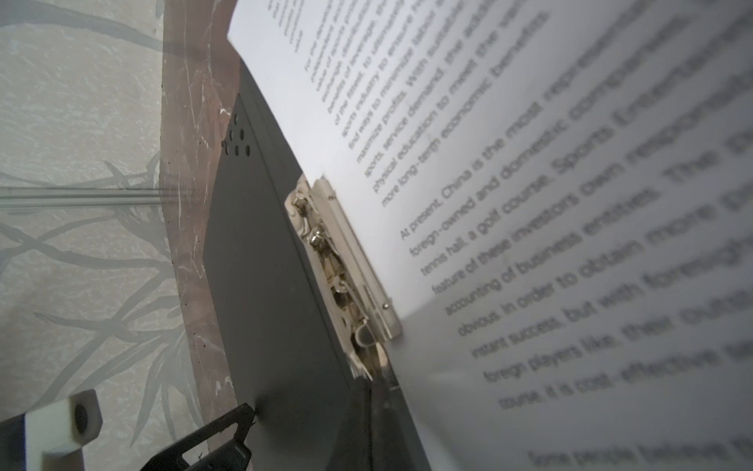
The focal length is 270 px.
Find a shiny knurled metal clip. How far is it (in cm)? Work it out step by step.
Location: (357, 301)
Opposite edges: (304, 177), (384, 368)
Apparent size = √((384 - 304)² + (368 - 177)²) = 207 px
True size ≈ 8.5 cm
Depth = focal length · true size / apparent size = 270 · 8.5 / 207 = 11.1 cm
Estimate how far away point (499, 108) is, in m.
0.063
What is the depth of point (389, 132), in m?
0.087
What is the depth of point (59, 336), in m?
0.516
